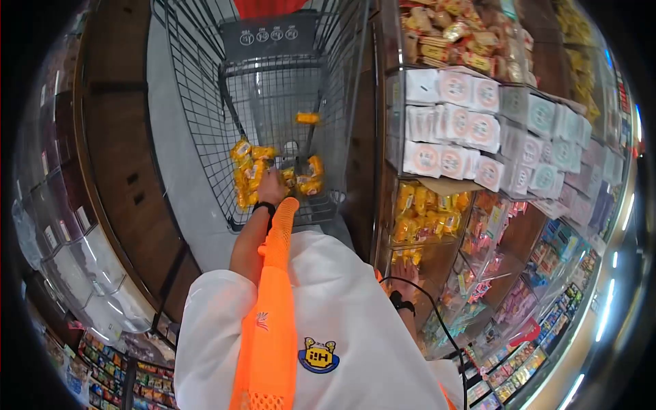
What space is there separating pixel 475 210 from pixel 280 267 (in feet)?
2.152

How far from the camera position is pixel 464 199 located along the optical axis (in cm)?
58.6

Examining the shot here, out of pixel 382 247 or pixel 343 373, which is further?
pixel 382 247

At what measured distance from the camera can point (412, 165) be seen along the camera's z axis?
51.7cm

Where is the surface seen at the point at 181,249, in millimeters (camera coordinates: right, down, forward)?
(-1003, 307, 1130)

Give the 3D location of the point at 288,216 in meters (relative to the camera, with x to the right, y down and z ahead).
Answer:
(-0.102, 0.030, 0.493)

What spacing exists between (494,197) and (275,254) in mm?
615

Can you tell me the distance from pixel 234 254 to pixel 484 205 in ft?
2.304

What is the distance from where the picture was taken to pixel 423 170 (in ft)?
1.689

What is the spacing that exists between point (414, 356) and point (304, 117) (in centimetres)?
75.9

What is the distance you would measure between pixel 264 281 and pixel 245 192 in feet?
1.657

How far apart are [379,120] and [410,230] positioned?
1.253 ft

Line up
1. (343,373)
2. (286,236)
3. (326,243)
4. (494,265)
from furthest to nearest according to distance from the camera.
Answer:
(494,265) → (326,243) → (286,236) → (343,373)

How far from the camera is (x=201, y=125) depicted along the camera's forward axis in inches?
18.01

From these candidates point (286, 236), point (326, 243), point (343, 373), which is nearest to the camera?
point (343, 373)

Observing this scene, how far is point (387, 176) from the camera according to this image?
0.721m

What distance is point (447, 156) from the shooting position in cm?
48.7

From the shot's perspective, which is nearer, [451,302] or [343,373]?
[343,373]

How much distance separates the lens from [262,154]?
709mm

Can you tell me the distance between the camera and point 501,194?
457 mm

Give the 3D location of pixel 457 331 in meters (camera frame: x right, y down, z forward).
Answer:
(0.675, 0.680, 0.822)

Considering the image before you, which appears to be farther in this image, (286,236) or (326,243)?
(326,243)

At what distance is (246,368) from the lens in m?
0.146
